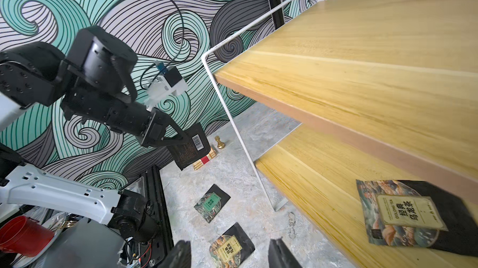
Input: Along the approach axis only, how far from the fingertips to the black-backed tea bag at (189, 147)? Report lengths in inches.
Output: Around 11.7 inches.
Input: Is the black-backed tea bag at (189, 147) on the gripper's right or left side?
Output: Left.
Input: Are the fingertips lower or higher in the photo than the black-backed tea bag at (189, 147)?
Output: Lower.
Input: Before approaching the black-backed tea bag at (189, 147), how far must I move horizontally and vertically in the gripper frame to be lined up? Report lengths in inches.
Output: 3.3 inches left, 3.7 inches down.
